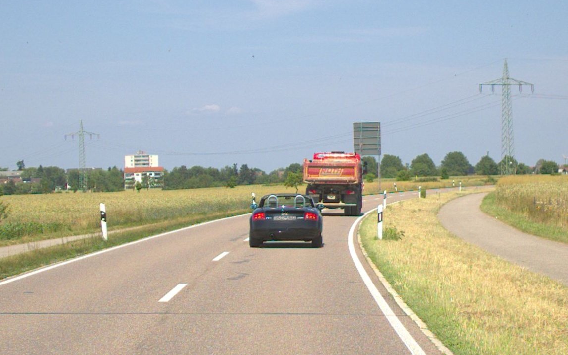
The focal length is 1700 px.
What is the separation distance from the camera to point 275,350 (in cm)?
1569

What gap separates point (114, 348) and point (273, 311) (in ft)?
15.9

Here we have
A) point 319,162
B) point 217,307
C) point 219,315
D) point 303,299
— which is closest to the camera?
point 219,315

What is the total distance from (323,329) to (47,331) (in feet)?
9.47

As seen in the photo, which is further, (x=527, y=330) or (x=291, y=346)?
(x=527, y=330)

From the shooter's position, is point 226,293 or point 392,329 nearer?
point 392,329

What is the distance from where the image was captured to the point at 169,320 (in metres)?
19.1

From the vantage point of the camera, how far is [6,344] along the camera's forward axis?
52.9 ft

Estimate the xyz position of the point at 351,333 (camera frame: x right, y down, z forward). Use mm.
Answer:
(693, 1597, 17466)

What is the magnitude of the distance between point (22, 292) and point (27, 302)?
2319 mm

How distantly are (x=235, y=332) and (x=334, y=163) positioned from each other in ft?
198

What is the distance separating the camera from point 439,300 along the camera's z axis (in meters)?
21.7

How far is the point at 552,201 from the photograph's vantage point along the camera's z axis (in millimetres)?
74391

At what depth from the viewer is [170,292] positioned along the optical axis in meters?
23.9

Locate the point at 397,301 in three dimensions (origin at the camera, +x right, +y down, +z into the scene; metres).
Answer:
(1.51, 1.63, 22.45)

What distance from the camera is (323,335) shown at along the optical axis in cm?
1725

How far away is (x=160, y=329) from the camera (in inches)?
697

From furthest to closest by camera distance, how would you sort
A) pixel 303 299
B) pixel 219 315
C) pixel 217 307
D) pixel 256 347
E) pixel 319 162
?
1. pixel 319 162
2. pixel 303 299
3. pixel 217 307
4. pixel 219 315
5. pixel 256 347

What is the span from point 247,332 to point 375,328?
151 centimetres

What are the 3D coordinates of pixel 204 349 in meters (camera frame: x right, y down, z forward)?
(-0.73, 1.58, 15.64)

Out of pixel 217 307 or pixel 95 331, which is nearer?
pixel 95 331

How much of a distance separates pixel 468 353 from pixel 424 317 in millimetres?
3949

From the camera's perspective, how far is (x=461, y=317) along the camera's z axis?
19.0 m
